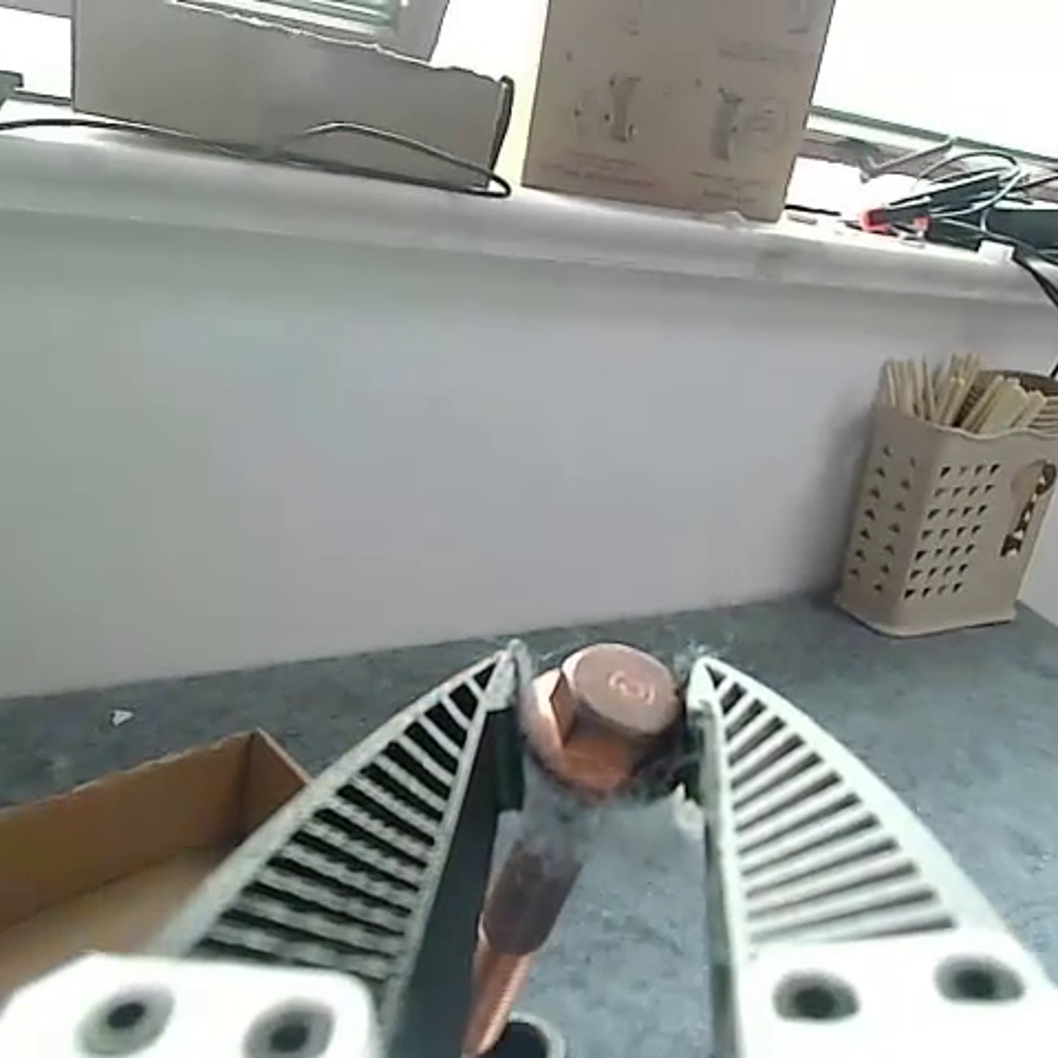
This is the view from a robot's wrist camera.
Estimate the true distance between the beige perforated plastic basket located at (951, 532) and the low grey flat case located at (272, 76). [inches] 20.4
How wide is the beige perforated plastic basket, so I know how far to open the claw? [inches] 5.7
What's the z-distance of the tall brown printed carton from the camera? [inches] 22.9
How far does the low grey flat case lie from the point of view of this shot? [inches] 16.8
